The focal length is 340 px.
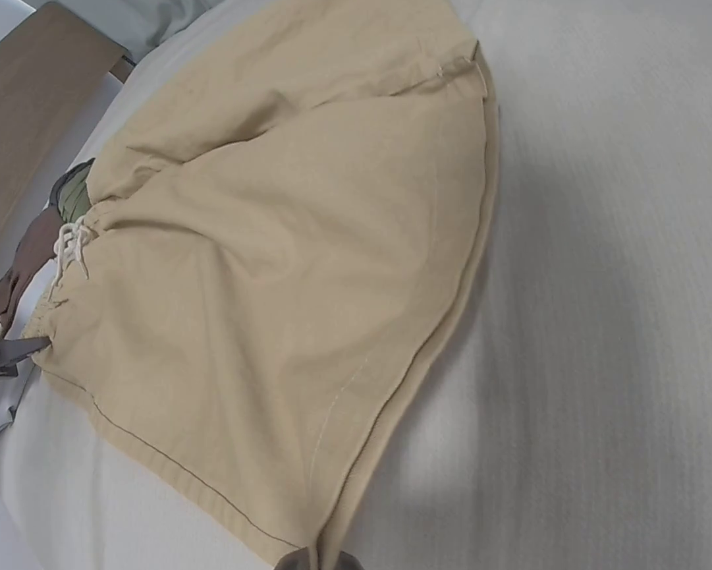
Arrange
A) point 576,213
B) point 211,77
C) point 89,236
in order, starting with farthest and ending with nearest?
point 89,236
point 211,77
point 576,213

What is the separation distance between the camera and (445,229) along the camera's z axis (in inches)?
4.94

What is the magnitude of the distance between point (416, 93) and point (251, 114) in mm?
107

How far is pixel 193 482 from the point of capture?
5.07 inches

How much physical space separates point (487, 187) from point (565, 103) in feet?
0.215

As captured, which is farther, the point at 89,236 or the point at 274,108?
the point at 89,236

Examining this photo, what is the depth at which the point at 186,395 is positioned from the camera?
0.152 m

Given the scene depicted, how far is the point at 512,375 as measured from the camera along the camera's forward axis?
104 mm

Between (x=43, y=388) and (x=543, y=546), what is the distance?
464mm

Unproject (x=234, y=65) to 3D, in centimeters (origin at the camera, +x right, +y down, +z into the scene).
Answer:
(-9.7, -19.5, 27.2)

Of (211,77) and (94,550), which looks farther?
(211,77)

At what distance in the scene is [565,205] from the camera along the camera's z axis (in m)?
0.122

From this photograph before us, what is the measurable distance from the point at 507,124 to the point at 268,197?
0.379ft

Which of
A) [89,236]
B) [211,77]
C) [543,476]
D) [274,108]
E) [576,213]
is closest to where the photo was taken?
[543,476]

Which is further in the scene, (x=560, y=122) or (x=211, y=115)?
(x=211, y=115)

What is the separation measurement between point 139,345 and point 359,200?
0.518ft

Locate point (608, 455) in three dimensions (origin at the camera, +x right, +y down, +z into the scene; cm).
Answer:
(7.6, 4.4, 8.0)

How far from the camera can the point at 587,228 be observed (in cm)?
11.4

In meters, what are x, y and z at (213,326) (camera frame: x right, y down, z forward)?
(-0.066, 0.017, 0.151)

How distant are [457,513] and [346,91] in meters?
0.201

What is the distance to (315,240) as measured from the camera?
15.0cm

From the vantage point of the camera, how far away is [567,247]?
0.115m

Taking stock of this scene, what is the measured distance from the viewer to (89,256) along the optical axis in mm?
296
